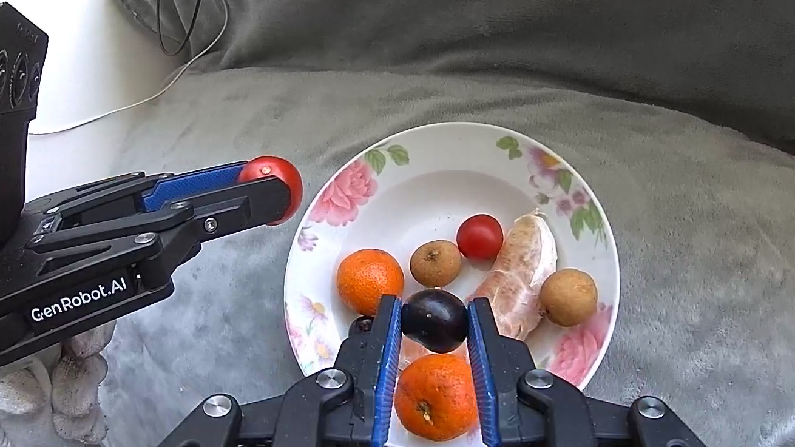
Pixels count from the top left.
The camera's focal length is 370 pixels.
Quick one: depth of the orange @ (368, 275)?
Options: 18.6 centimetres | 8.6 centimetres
18.6 centimetres

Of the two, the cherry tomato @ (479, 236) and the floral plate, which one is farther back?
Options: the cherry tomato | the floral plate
the floral plate

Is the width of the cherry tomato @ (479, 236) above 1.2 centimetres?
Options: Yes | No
Yes

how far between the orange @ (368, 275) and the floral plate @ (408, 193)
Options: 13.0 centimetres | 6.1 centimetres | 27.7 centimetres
6.1 centimetres

